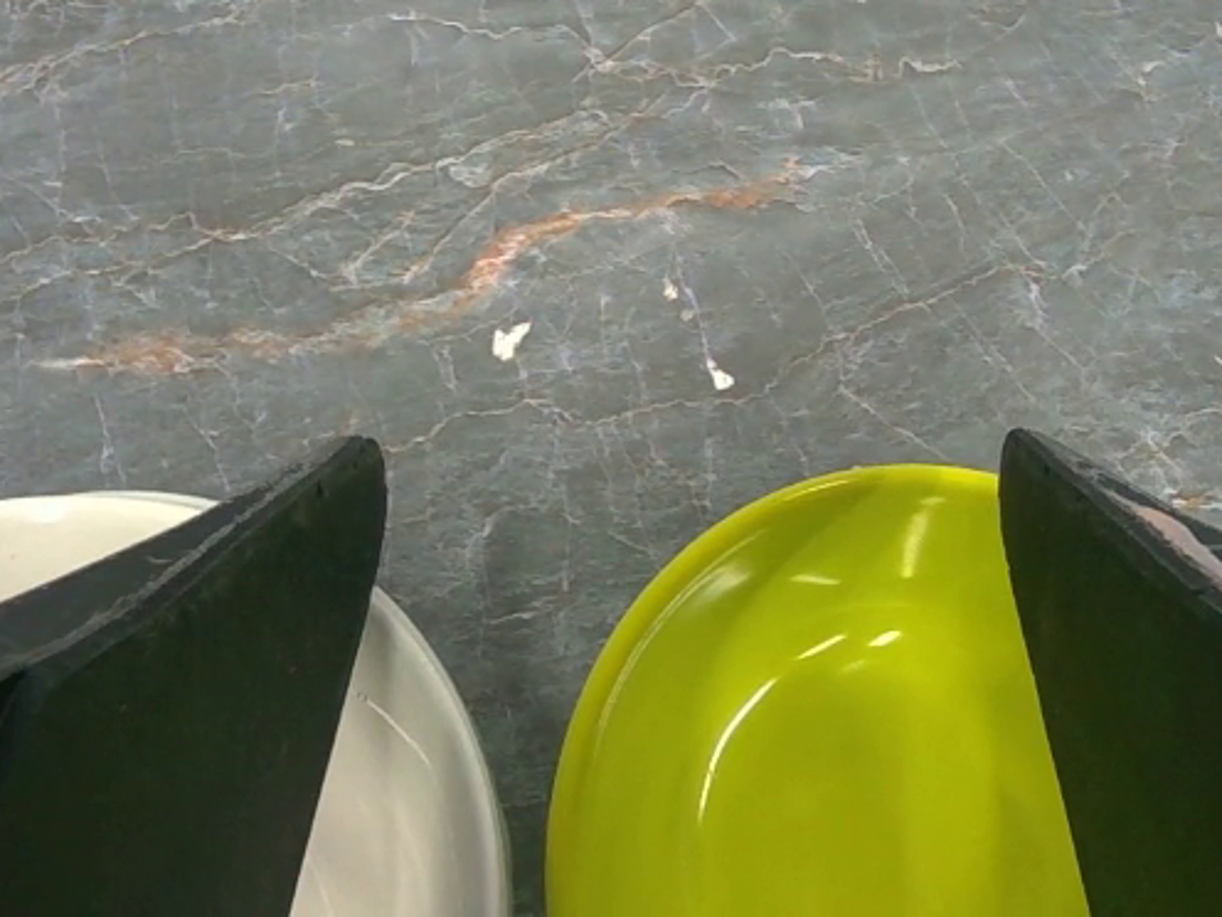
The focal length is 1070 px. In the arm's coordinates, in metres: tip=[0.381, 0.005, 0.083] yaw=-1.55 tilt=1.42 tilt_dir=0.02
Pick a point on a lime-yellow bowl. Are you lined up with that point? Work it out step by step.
Lime-yellow bowl: at (806, 770)
Where the gripper would land, going straight down: (686, 518)
Gap right in the picture ≈ 0.022 m
Gap up in the picture ≈ -0.030 m
Picture right, in the arm's axes = (cos(yaw), sin(yaw)) = (cos(-1.55), sin(-1.55)) = (0.021, -1.000)
Picture up, in the arm's axes = (-sin(yaw), cos(yaw)) = (1.000, 0.021)
Move = gap right × picture right + gap up × picture up = 0.022 × (0.021, -1.000) + (-0.030) × (1.000, 0.021) = (-0.030, -0.023) m
New position = tip + move = (0.381, 0.005) + (-0.030, -0.023) = (0.351, -0.018) m
Length of the move = √((-0.030)² + (-0.023)²) = 0.038 m
Lined up (within 0.02 m)? 0.038 ≥ 0.02, so no
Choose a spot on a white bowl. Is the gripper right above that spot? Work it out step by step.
White bowl: at (30, 541)
Where the gripper would land, going straight down: (686, 518)
Gap right in the picture ≈ -0.097 m
Gap up in the picture ≈ -0.007 m
Picture right, in the arm's axes = (cos(yaw), sin(yaw)) = (cos(-1.55), sin(-1.55)) = (0.021, -1.000)
Picture up, in the arm's axes = (-sin(yaw), cos(yaw)) = (1.000, 0.021)
Move = gap right × picture right + gap up × picture up = -0.097 × (0.021, -1.000) + (-0.007) × (1.000, 0.021) = (-0.009, 0.097) m
New position = tip + move = (0.381, 0.005) + (-0.009, 0.097) = (0.372, 0.102) m
Length of the move = √((-0.009)² + 0.097²) = 0.097 m
Lined up (within 0.02 m)? 0.097 ≥ 0.02, so no
